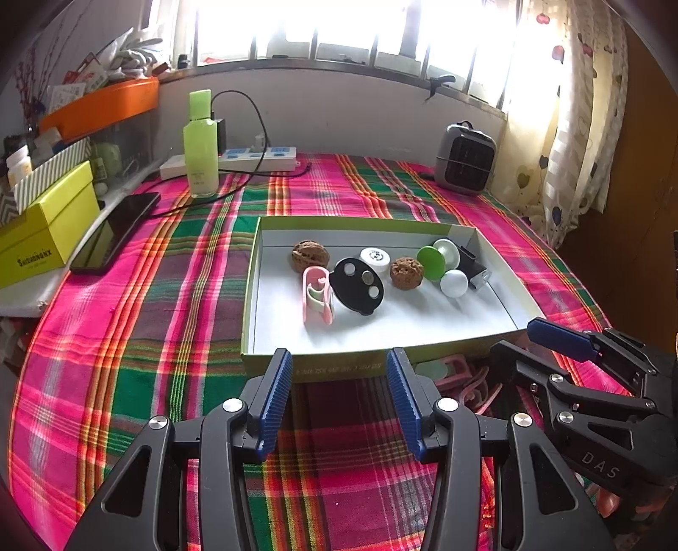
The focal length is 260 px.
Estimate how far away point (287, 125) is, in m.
0.516
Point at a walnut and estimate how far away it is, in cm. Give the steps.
Position in the image: (310, 256)
Edge pixels: (289, 261), (326, 250)
Apparent size = √((326 - 289)² + (261 - 250)²) = 39 px
Actual size ≈ 3.3 cm
Depth = focal length × actual size / apparent size = 260 × 3.3 / 39 = 22.0 cm
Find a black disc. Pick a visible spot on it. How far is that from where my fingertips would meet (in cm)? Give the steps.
Where the fingertips would meet: at (338, 356), depth ≈ 13.1 cm
Black disc: at (357, 286), depth ≈ 20.0 cm
Forward = object depth - fingertip depth = 20.0 - 13.1 = 6.9 cm
Right of the fingertips ≈ 1.4 cm
Down from the fingertips ≈ -3.6 cm
Straight-line distance = √(forward² + right² + down²) = √(6.9² + 1.4² + (-3.6)²) = 7.9 cm
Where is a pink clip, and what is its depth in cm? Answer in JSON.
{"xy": [317, 300], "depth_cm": 18.8}
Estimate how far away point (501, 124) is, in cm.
56.1
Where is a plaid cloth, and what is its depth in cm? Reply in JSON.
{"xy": [127, 322], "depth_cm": 16.3}
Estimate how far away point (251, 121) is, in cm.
49.0
